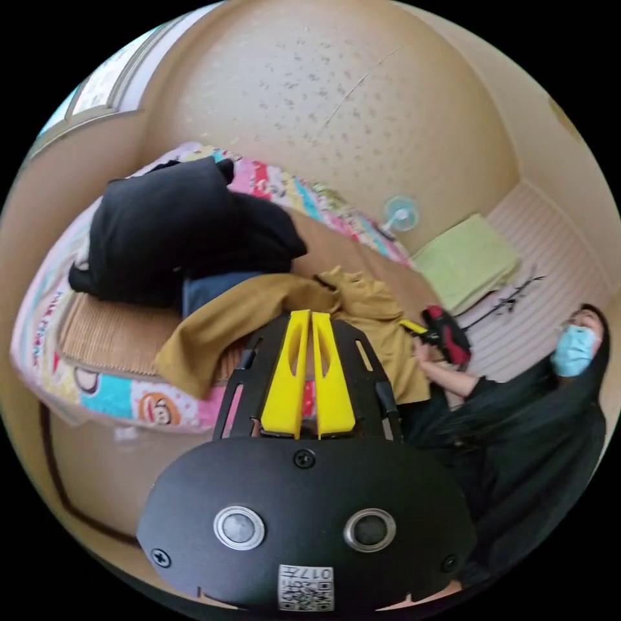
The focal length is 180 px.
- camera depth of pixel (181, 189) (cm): 19.4
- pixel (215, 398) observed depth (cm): 27.8
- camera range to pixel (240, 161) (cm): 109.0
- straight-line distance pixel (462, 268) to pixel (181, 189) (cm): 299.9
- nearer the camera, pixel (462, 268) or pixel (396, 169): pixel (396, 169)
